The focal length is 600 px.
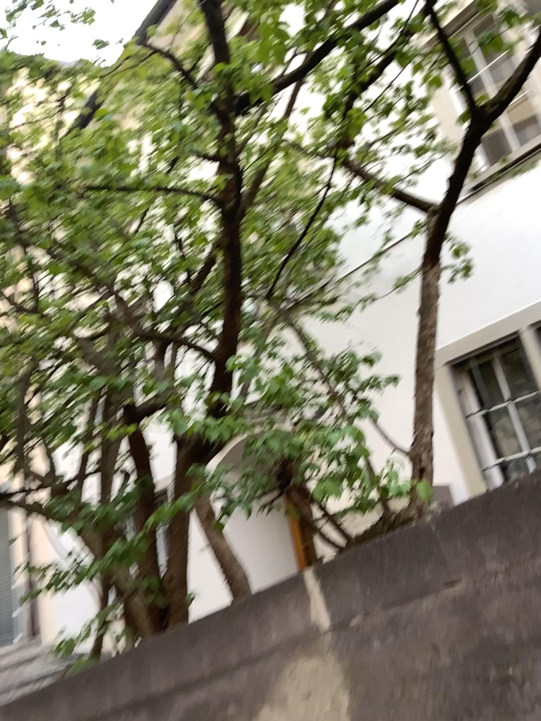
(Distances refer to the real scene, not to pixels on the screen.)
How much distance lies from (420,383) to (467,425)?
3.01 m

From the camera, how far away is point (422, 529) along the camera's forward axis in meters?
1.32

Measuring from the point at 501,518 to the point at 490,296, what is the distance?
363 centimetres

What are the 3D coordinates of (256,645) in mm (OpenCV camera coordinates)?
(-38, 721, 1517)

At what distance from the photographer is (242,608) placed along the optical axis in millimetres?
1559

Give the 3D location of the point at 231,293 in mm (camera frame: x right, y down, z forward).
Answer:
(-139, -225, 2068)

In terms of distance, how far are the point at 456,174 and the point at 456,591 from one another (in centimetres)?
119

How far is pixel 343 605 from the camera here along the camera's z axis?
4.58ft

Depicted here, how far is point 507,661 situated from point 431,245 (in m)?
1.30

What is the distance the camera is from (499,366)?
4.59 m

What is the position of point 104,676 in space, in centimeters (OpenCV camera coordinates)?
(-51, 97, 184)

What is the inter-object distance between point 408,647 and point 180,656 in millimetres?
685

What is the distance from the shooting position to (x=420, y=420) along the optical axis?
1.91m

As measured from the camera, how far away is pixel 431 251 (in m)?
2.06

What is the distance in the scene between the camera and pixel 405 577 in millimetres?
1326

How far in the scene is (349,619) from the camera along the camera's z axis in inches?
54.4

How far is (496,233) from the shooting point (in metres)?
4.59
